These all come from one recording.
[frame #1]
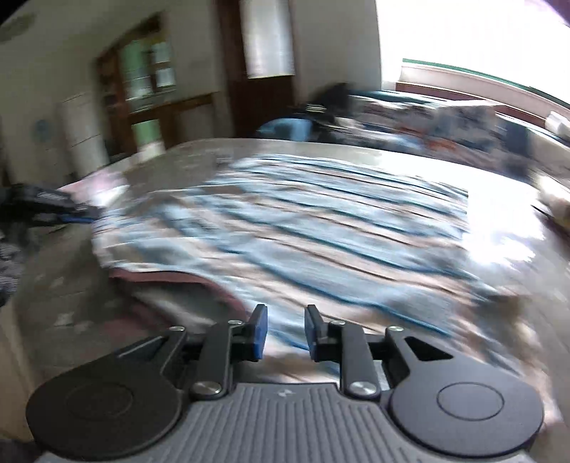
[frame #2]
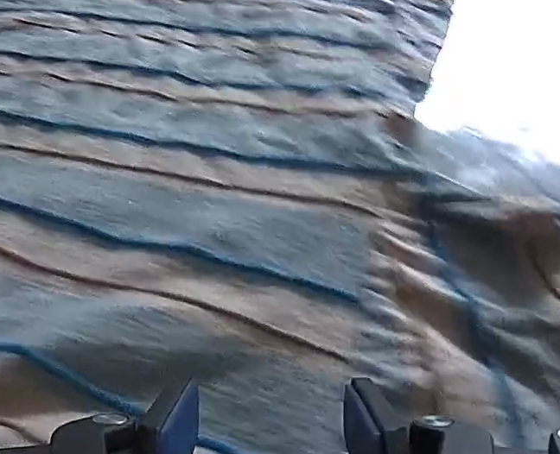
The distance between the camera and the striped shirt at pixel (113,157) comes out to 27 cm.
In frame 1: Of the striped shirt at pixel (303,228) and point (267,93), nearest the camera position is the striped shirt at pixel (303,228).
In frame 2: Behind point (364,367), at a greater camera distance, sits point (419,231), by 4 cm.
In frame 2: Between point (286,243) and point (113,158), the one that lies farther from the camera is point (113,158).
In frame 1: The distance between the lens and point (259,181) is 44 cm.
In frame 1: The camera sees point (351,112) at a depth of 176 cm.
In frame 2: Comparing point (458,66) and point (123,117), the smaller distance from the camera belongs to point (123,117).
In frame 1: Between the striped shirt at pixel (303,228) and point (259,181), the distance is 17 cm.
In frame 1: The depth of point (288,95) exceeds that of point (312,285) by 205 cm.
